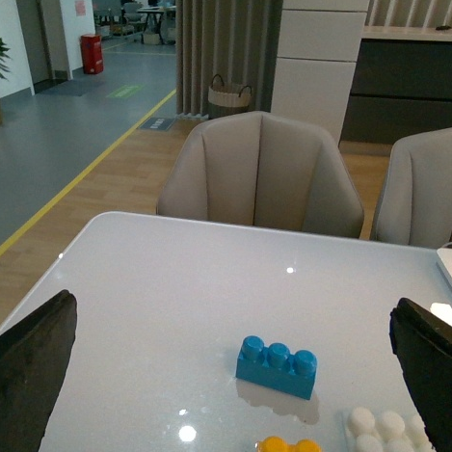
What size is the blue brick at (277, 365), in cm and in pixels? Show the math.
Real size ≈ 8.9 cm
Edge pixels: (239, 354), (314, 377)
Size in the image = √((314 − 239)² + (377 − 354)²) = 78 px
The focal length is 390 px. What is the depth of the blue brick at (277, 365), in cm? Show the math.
Distance = focal length × real size / size in the image = 390 × 8.9 / 78 = 44.5 cm
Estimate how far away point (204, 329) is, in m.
0.57
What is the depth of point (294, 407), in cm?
45.6
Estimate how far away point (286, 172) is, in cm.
83.7
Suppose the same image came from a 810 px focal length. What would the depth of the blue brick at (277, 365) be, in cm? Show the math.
Distance = focal length × real size / size in the image = 810 × 8.9 / 78 = 92.4 cm
